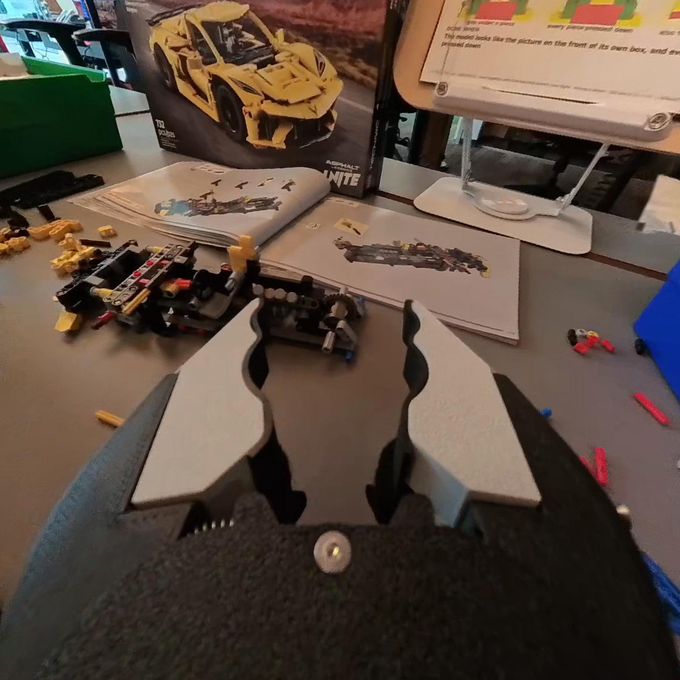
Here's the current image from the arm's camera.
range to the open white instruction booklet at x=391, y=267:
325 mm
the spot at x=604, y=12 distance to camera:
270 mm
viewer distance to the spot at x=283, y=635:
42 mm
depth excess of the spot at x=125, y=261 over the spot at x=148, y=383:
54 mm
